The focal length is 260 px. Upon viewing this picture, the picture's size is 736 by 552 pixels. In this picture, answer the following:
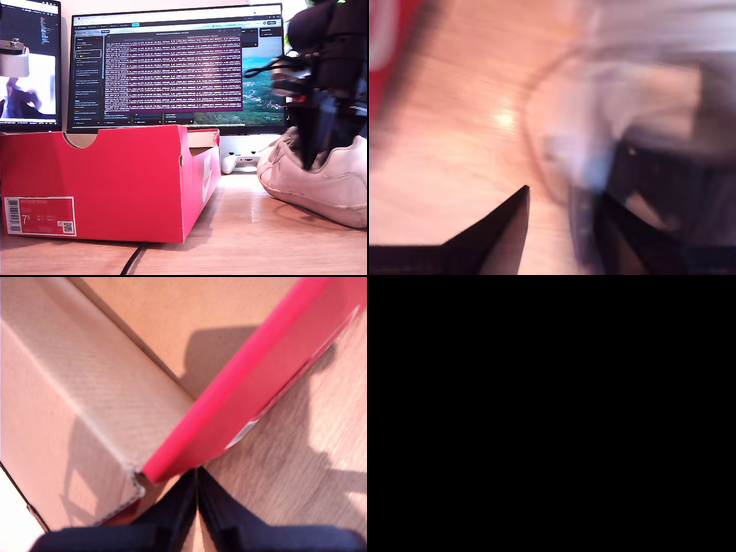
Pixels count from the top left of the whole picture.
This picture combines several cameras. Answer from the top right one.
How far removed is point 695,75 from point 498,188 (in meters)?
0.158

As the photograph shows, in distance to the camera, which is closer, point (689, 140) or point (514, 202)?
point (514, 202)

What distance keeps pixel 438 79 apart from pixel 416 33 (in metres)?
0.036

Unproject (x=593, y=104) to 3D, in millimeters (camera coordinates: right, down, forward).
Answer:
(25, -22, 177)

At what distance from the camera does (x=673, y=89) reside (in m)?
0.167

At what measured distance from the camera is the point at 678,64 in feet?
0.538

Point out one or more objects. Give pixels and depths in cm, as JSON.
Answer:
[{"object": "white shoe", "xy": [598, 102], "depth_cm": 17.6}]

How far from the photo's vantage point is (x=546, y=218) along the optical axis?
0.658ft

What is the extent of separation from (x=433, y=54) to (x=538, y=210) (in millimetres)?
137

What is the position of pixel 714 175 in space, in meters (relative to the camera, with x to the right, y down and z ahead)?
(0.104, 0.025, 0.172)

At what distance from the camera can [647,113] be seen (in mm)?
172

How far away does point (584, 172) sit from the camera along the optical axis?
0.187m

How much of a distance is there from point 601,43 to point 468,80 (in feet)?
0.314

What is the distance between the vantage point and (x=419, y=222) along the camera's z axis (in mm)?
220

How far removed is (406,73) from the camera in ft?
0.634

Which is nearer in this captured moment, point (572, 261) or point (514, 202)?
point (514, 202)

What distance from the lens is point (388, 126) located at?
20.3cm
